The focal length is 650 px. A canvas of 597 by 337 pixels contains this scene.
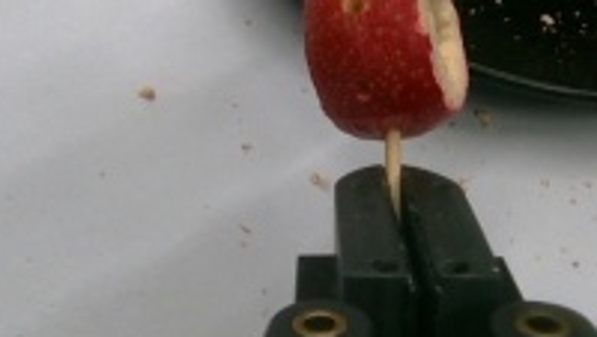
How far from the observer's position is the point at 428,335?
7.8 cm

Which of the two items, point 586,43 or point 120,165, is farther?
point 586,43

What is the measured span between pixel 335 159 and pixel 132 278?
62 mm

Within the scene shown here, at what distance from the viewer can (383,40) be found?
90 mm

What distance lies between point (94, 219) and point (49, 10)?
7.8cm

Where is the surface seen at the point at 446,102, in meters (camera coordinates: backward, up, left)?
(-0.092, 0.009, -0.021)

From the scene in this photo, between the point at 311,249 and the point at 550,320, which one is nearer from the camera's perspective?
the point at 550,320

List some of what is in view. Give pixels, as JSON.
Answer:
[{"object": "thin wooden skewer", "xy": [389, 168]}]

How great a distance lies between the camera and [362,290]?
0.077 m

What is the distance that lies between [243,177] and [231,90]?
31 millimetres

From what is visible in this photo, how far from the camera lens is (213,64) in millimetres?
193

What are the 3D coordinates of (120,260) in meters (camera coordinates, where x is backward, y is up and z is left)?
(-0.150, -0.021, 0.041)

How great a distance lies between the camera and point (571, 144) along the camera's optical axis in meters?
0.192

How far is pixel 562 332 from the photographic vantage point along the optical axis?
0.068 m

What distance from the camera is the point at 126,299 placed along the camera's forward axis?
14.4 cm

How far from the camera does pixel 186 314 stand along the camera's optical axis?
5.67 inches

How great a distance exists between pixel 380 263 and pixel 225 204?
8.7 cm
